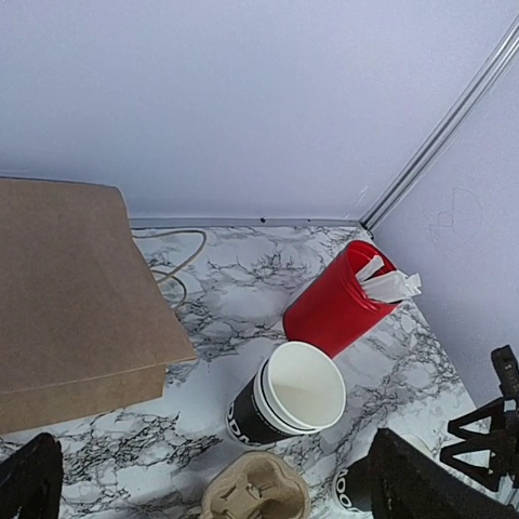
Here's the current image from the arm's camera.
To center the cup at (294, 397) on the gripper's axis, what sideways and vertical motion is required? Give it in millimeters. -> 85 mm to the right, then 184 mm down
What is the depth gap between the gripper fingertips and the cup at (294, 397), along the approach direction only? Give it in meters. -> 0.205 m
